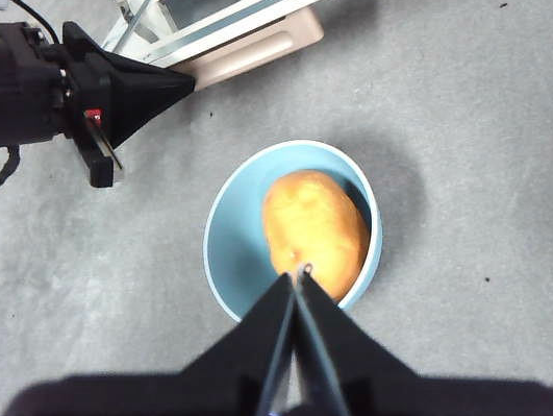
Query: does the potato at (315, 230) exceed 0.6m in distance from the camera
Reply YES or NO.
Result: NO.
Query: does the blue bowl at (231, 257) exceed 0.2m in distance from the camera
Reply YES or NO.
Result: YES.
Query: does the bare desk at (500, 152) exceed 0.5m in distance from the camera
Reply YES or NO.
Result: NO.
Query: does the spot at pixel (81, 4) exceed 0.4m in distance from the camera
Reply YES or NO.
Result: YES.
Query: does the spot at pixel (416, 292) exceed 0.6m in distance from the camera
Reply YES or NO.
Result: NO.
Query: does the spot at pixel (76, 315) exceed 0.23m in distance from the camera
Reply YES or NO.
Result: YES.
